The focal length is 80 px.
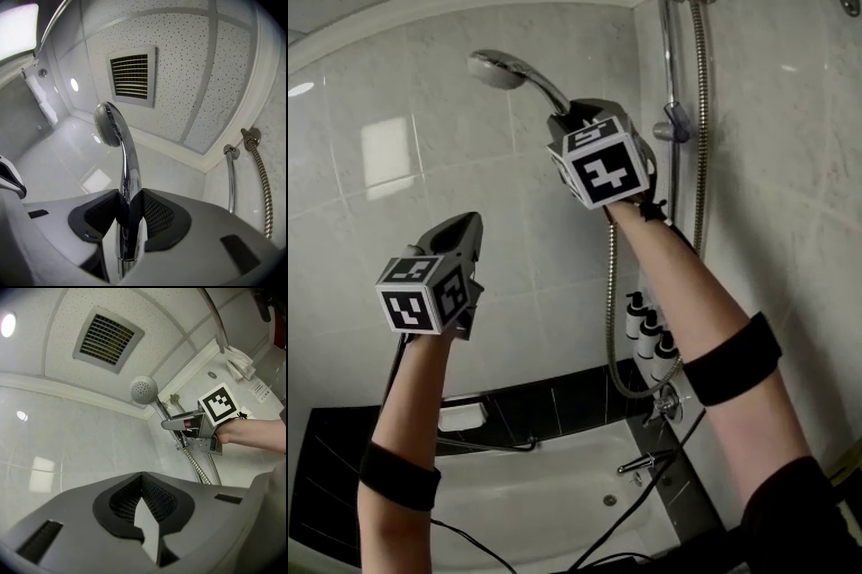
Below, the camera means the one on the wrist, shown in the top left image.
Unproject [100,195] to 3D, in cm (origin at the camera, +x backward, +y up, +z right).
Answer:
(-7.4, -5.6, -4.4)

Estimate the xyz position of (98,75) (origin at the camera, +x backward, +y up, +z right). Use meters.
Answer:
(-0.386, 0.414, -0.258)

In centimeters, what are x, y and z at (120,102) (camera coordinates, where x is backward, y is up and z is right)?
(-45.5, 24.4, -12.8)

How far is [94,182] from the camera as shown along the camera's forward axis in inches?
13.75

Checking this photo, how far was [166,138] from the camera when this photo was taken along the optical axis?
1.597 ft

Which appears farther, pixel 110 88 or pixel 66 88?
pixel 66 88

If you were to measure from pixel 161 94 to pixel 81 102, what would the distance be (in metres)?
0.773

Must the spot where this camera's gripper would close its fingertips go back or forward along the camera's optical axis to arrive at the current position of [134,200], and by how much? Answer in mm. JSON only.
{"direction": "back", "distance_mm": 19}

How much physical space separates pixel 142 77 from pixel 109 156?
0.435 meters

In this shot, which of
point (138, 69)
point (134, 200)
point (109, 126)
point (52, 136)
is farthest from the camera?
point (52, 136)

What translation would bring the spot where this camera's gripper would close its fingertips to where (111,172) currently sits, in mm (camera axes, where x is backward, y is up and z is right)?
(-292, -99, -137)

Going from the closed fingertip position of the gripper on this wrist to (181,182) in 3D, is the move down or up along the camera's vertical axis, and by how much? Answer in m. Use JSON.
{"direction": "down", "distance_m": 0.136}

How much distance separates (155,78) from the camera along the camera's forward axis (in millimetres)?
295

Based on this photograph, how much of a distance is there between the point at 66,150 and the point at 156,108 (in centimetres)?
66.0

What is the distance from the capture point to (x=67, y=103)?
0.726 metres

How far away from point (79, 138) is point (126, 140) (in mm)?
647

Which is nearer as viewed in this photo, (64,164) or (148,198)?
(148,198)

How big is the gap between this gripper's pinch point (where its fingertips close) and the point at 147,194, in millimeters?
33

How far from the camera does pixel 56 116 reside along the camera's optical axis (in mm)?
564

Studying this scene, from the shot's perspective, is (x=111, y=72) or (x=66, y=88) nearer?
(x=111, y=72)

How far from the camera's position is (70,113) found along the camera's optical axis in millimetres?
814

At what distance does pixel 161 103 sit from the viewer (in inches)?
14.17

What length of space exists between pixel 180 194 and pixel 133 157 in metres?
0.374

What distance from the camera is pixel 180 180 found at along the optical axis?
38.8cm

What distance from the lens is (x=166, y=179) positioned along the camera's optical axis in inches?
15.36

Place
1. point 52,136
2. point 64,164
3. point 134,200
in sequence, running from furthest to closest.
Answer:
point 52,136, point 64,164, point 134,200

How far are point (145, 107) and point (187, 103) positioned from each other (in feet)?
0.645
